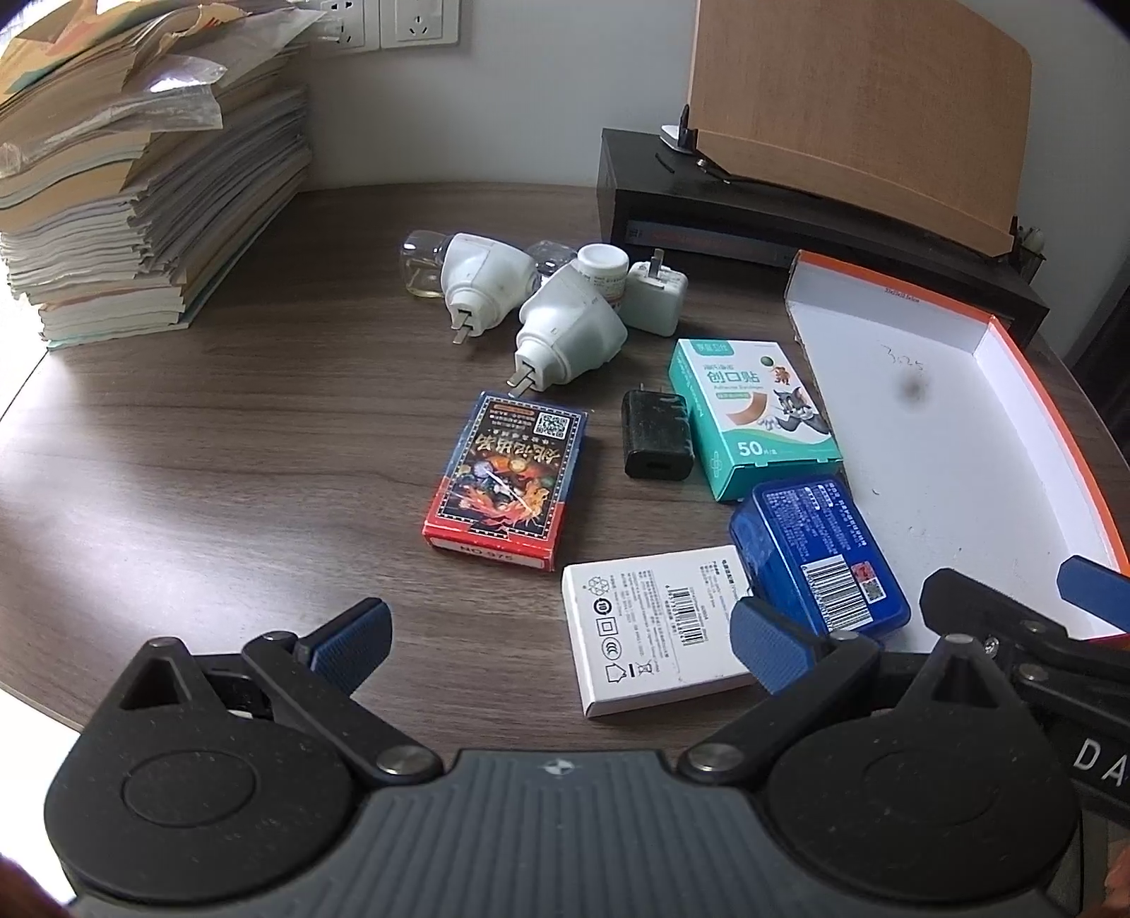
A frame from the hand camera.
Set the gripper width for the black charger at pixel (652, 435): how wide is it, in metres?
0.036 metres
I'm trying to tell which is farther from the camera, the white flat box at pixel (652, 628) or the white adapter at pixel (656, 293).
the white adapter
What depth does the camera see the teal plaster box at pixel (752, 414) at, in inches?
10.4 inches
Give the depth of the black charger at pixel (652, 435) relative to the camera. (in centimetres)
26.3 centimetres
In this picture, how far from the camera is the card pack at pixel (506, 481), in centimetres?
24.1 centimetres
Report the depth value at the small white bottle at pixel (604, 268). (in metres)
0.301 metres
